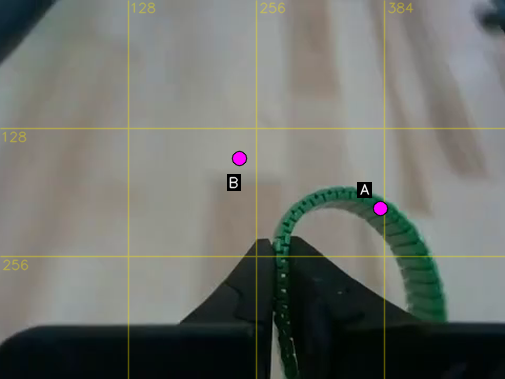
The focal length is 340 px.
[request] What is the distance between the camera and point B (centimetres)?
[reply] approx. 22.6 cm
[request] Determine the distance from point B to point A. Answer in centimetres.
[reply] approx. 12.6 cm
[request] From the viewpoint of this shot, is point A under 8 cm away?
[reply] no
